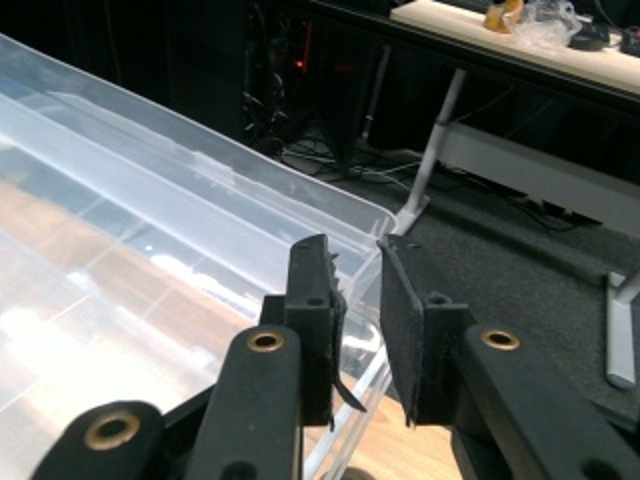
In the actual world, pixel 611,459 is how far from pixel 315,127? A rough figure will do.
Answer: 2.0 metres
Does pixel 457,115 appear deeper in the image than pixel 393,75?
Answer: no
I'd like the distance from the camera to pixel 315,127. A rough figure will do.
Answer: 2.0 metres
distance from pixel 391,425 to pixel 401,171? A rough figure will do.
Answer: 1.6 metres
